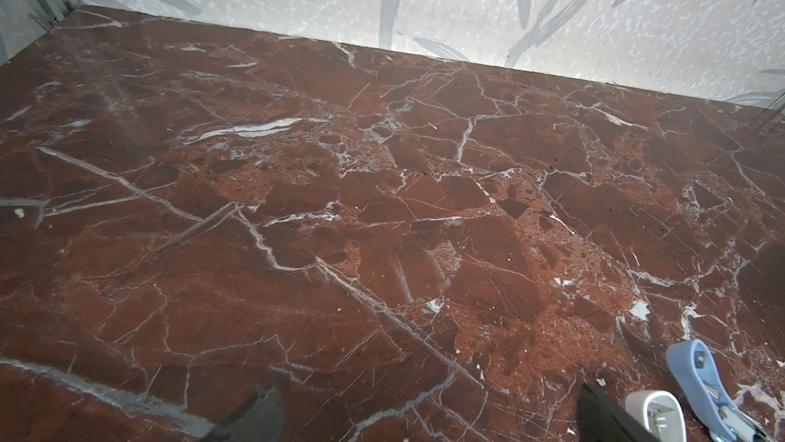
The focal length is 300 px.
1. How far do I need to slide sideways to line up with the blue stapler located at (738, 434), in millimetres? Number only. Use signs: + is right.
+198
2. remaining TCP advance to the blue stapler located at (738, 434), in millimetres? Number only.
53
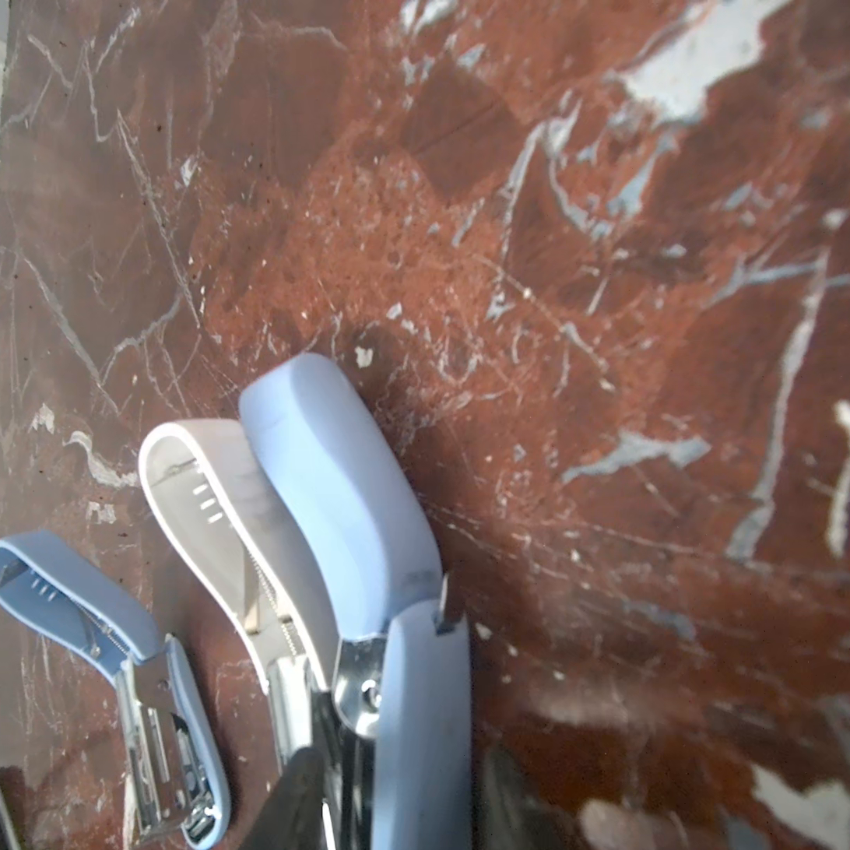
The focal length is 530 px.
3. How far do I need to slide sideways to line up with the blue stapler located at (54, 591), in millimetres? Number only. Use signs: + is right.
-114
4. remaining TCP advance to the blue stapler located at (54, 591), in millimetres? Number only.
82
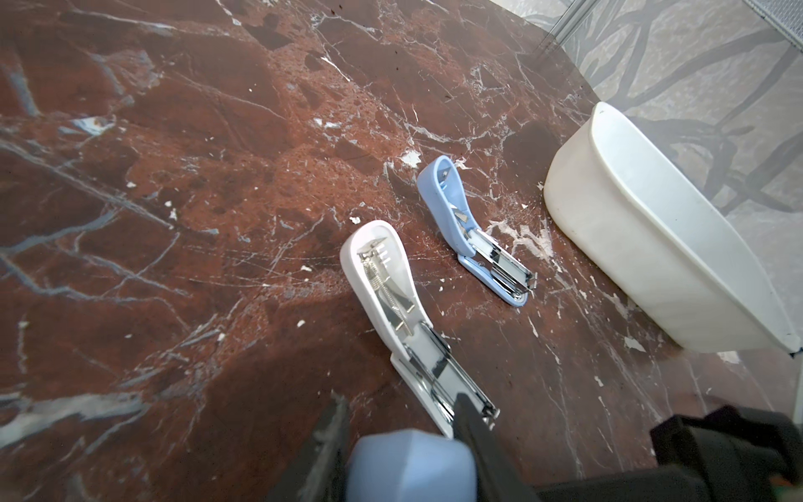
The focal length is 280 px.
5. How far do I need to slide sideways to line up with the white oval plastic tub located at (625, 204), in millimetres? Number only. Count right as positive.
+176
6. remaining TCP advance to the white oval plastic tub located at (625, 204), in millimetres? Number only.
145
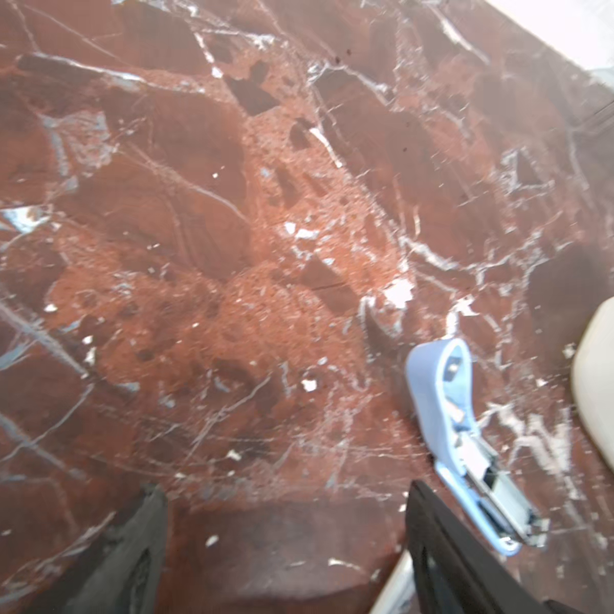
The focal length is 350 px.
7. How far do I need to slide sideways to line up with the light blue plastic stapler located at (506, 519), in millimetres? Number only. Count right as positive.
+103
8. remaining TCP advance to the light blue plastic stapler located at (506, 519), in millimetres? Number only.
37
